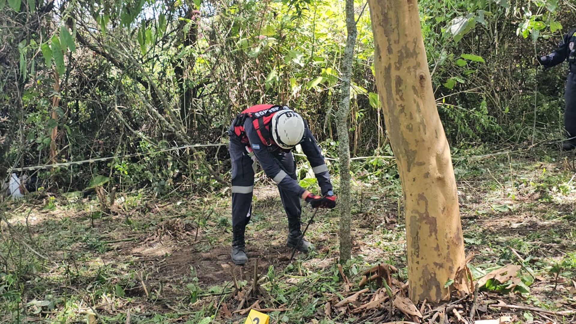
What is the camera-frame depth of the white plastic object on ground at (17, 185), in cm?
650.4
